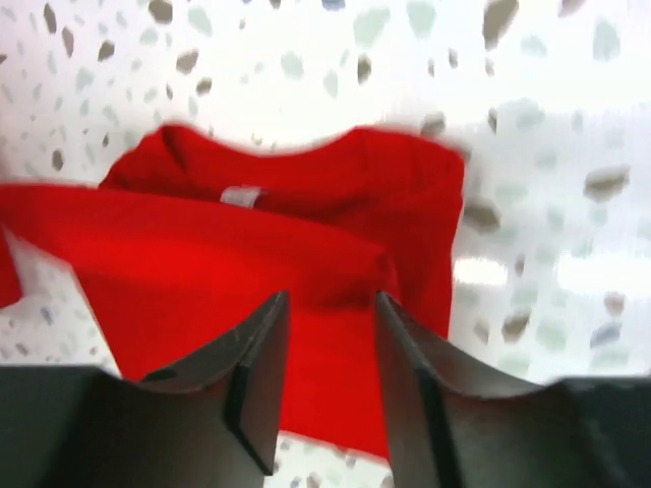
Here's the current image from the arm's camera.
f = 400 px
So in this shot, is the small white neck label right or left of the red cloth at (353, 218)? left
Would the gripper's fingertips be short of the red cloth at (353, 218) after a 200 mm push forward? no
